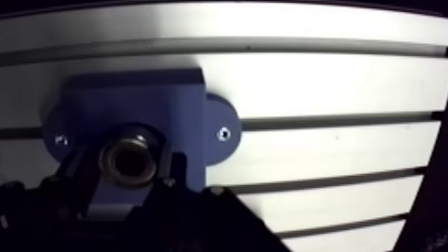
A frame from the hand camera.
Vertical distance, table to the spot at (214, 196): 9 cm
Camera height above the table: 19 cm
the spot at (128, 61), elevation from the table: 0 cm
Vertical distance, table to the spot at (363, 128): 0 cm
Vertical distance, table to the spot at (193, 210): 9 cm
